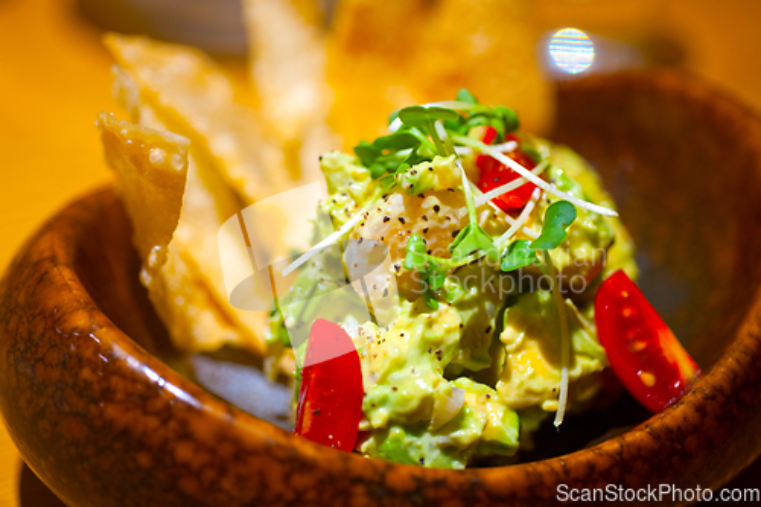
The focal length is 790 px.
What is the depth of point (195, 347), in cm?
18.9
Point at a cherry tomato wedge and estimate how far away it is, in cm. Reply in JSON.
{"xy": [641, 344], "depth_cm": 16.0}
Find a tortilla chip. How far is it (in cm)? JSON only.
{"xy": [194, 250], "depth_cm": 20.0}
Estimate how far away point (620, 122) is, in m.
0.242
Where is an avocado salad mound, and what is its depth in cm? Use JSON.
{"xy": [448, 288], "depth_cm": 15.2}
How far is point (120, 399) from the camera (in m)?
0.122
